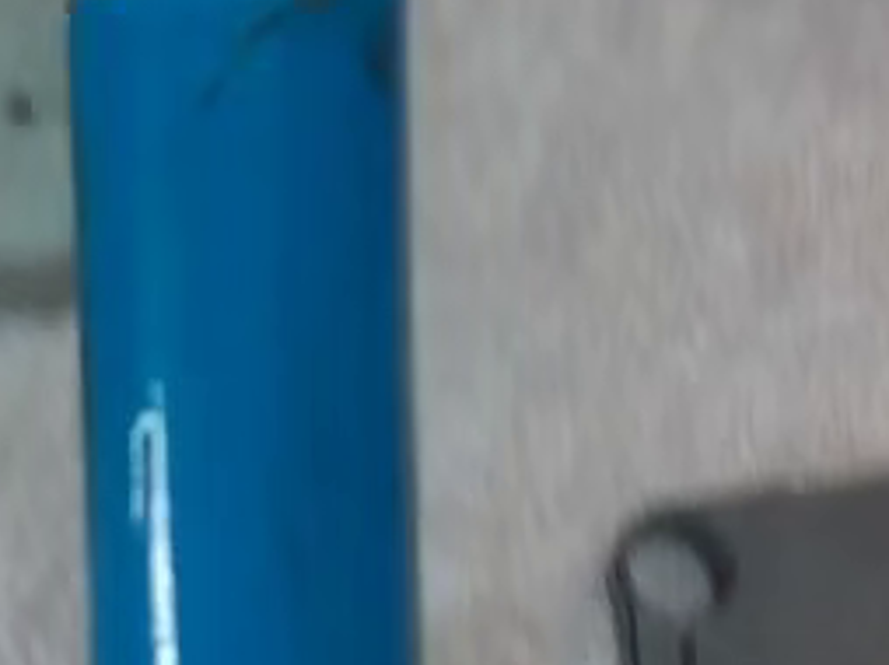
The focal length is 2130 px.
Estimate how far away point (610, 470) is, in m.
0.334
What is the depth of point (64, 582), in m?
0.339
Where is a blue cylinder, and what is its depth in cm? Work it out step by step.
Location: (239, 99)
Opposite edges: (93, 558), (415, 551)
Span in pixels = √((415 - 93)² + (558 - 551)²) = 322 px
Actual span ≈ 1.5 cm
Distance = focal length · actual span / span in pixels = 2130 · 1.5 / 322 = 9.9 cm
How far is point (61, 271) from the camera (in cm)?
33.4
